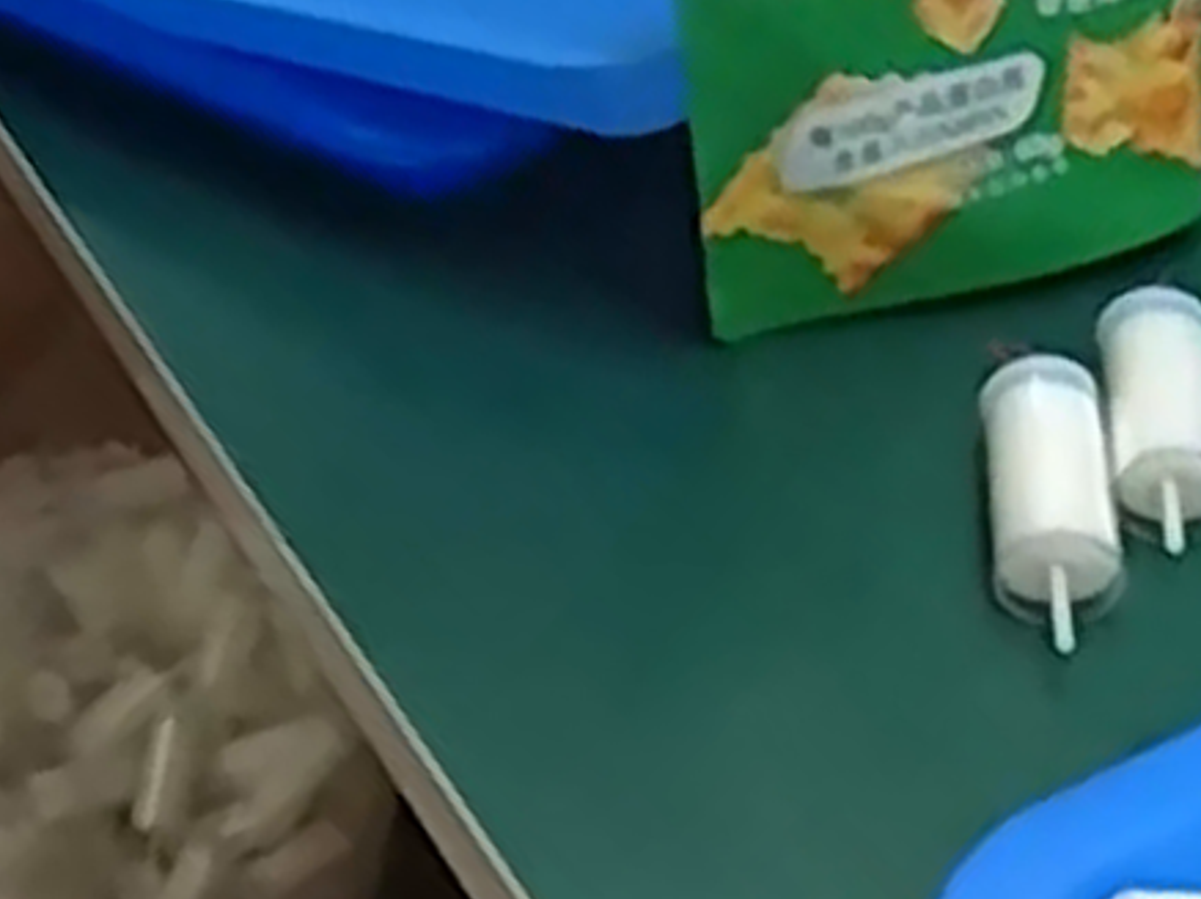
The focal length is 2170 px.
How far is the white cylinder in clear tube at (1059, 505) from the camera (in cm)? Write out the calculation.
Endpoints: (1040, 354), (1063, 654)
Actual size: about 5.3 cm
Size in the image = sqrt((1063 - 1040)^2 + (654 - 354)^2) = 301 px
Depth = focal length * actual size / size in the image = 2170 * 5.3 / 301 = 38.2 cm
